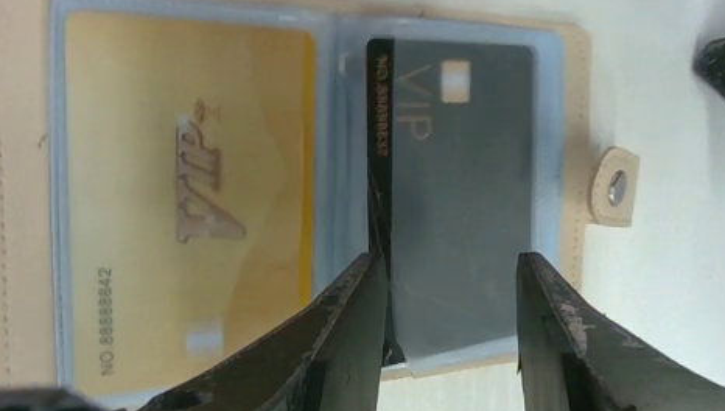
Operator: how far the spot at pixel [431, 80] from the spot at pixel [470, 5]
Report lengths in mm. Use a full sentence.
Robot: The spot at pixel [431, 80] and the spot at pixel [470, 5] sit about 28mm from each other.
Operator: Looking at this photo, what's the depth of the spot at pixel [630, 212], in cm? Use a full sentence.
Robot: The distance between the lens and the spot at pixel [630, 212] is 21.1cm.
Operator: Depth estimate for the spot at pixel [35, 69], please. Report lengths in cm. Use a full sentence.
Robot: The distance between the lens and the spot at pixel [35, 69] is 15.7cm.
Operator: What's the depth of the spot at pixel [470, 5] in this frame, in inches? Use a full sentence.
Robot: Looking through the camera, the spot at pixel [470, 5] is about 7.5in away.
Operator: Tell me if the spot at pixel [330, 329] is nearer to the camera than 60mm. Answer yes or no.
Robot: No.
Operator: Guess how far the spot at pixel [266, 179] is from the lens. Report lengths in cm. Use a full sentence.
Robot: The camera is separated from the spot at pixel [266, 179] by 17.3cm.
